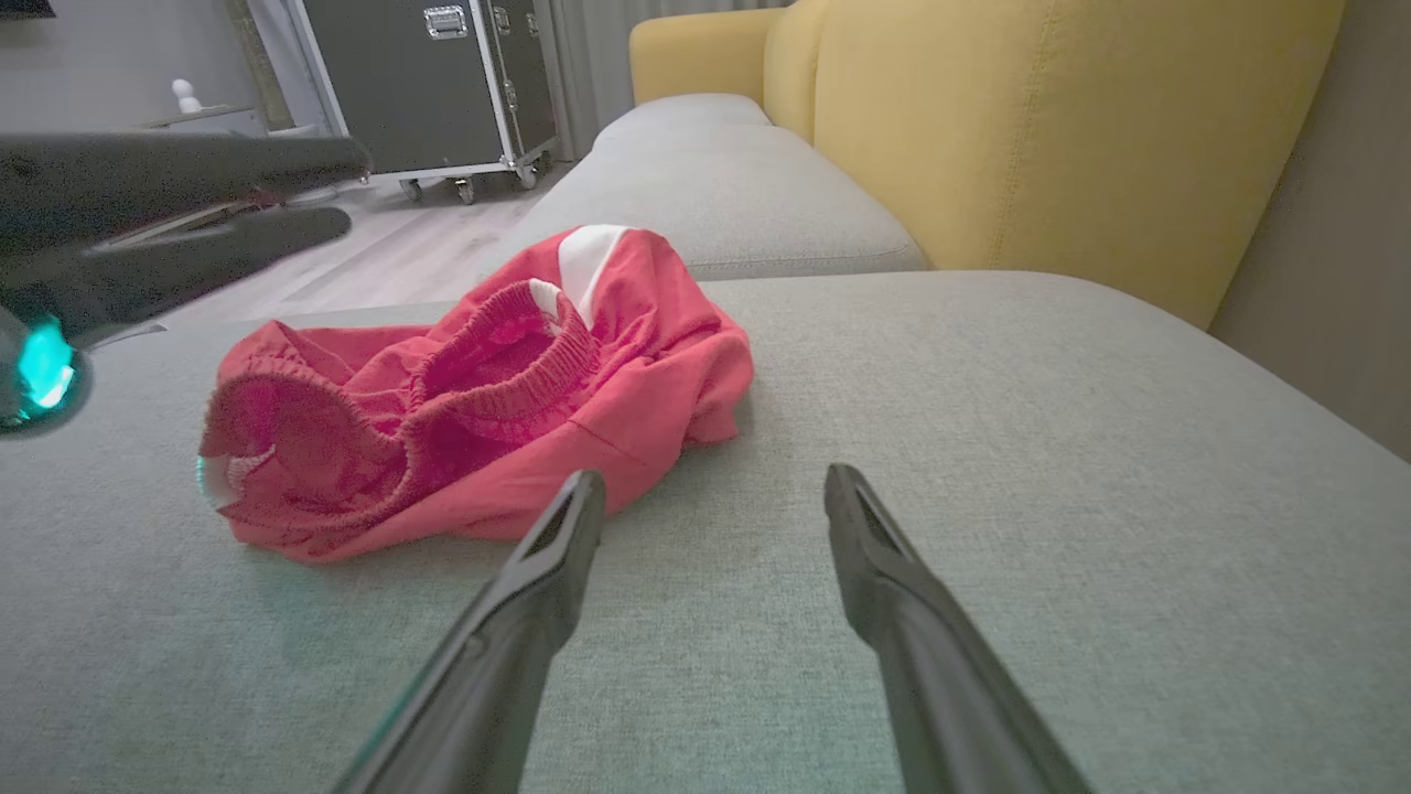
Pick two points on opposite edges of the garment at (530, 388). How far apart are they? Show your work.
True size ≈ 21.2 cm
Edges: (204, 490), (737, 325)
Apparent size = sqrt((737 - 204)^2 + (490 - 325)^2) = 558 px
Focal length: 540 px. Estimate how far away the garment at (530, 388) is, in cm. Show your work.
Depth = focal length * true size / apparent size = 540 * 21.2 / 558 = 20.5 cm
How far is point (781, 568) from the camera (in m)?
0.20
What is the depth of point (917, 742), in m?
0.07
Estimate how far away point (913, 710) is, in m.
0.07
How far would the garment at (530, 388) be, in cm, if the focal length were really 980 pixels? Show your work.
Depth = focal length * true size / apparent size = 980 * 21.2 / 558 = 37.2 cm
